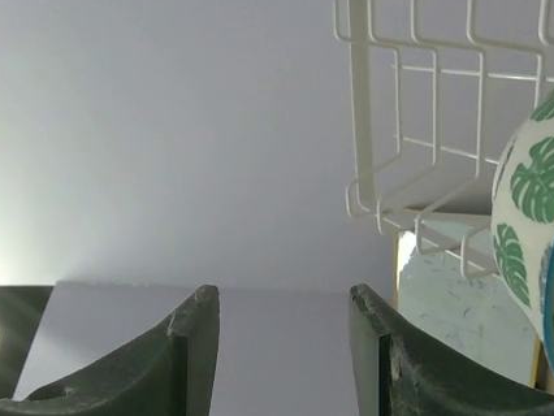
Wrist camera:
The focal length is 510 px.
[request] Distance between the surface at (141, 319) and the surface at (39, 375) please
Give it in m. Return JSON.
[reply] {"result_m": 0.229}
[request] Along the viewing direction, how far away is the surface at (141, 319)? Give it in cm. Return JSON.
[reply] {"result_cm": 99.0}
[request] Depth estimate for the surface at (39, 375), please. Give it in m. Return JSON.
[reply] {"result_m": 0.984}
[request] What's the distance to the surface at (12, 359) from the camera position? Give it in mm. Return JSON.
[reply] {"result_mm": 2516}
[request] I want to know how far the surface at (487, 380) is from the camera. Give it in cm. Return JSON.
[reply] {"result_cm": 7.7}
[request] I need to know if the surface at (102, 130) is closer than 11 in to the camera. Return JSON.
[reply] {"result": false}
